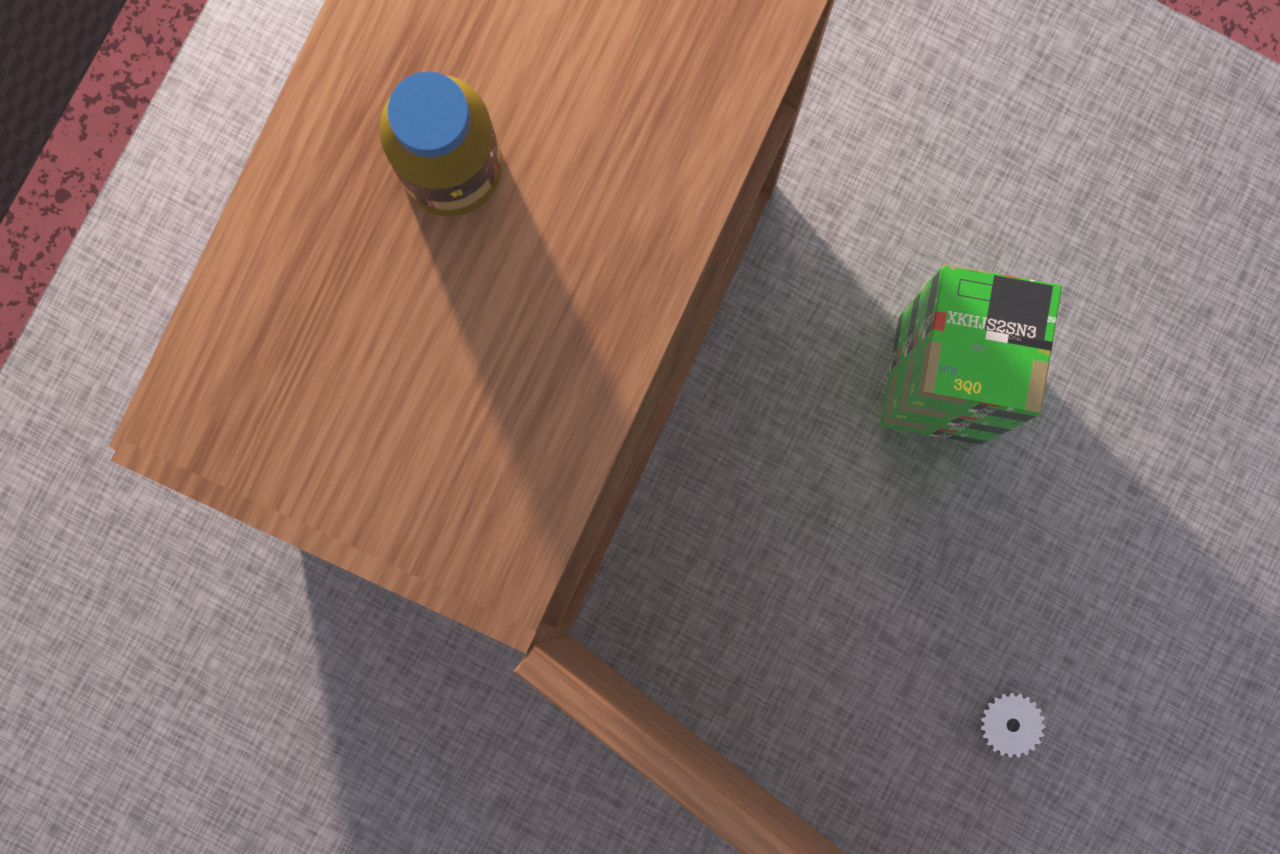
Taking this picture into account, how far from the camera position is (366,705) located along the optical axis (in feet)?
4.349

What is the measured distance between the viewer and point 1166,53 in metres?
1.364

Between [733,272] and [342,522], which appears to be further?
[733,272]

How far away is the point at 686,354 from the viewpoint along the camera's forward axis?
1336 mm

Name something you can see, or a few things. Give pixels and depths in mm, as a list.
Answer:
- bottle (441, 143): 786 mm
- box (971, 355): 1143 mm

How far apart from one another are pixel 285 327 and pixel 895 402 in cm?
49.7

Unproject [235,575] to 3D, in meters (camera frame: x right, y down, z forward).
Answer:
(-0.257, 0.094, 1.333)

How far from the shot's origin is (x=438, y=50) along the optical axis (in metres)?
0.887

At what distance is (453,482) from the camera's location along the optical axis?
871 millimetres

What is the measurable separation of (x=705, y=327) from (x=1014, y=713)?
0.311 metres

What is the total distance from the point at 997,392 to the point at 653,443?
0.267 m

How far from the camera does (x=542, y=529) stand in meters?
0.869

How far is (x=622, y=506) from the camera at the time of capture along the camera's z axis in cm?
132.7

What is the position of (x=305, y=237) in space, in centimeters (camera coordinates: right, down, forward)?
(-14.0, -8.0, 88.0)

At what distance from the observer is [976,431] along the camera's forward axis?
4.178 ft

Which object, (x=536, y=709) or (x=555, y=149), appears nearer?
(x=555, y=149)

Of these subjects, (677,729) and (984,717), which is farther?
(984,717)

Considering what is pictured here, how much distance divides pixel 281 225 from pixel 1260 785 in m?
0.764
